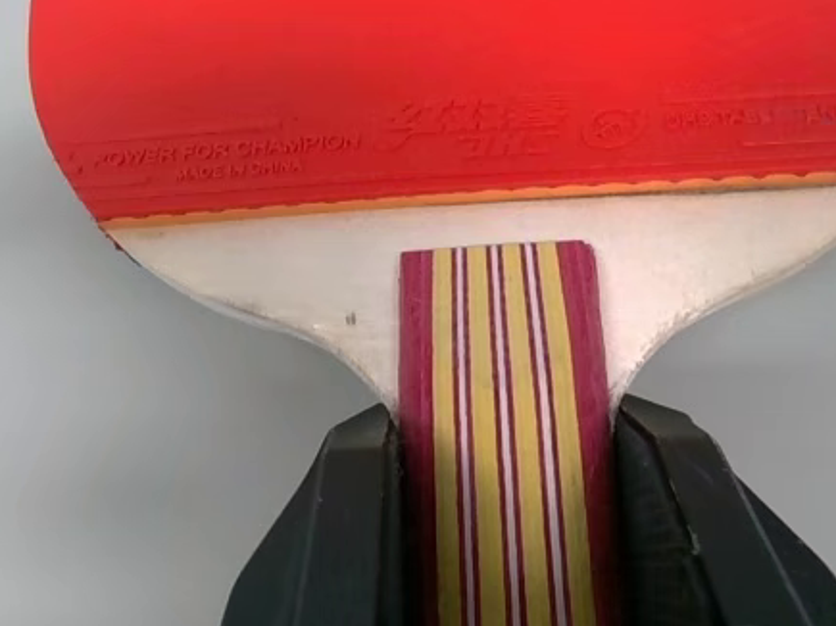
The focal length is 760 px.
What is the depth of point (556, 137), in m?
0.101
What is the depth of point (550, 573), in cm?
7.6
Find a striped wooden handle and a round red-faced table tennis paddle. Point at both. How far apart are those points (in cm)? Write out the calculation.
Striped wooden handle: pixel (502, 402), depth ≈ 8.5 cm
Round red-faced table tennis paddle: pixel (471, 143), depth ≈ 10.2 cm
Difference in the image plane ≈ 3.4 cm
Depth difference = 10.2 − 8.5 = 1.7 cm
Straight-line distance = √(difference in the image plane² + depth difference²) = √(3.4² + 1.7²) = 3.8 cm
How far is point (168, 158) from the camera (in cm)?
10.5
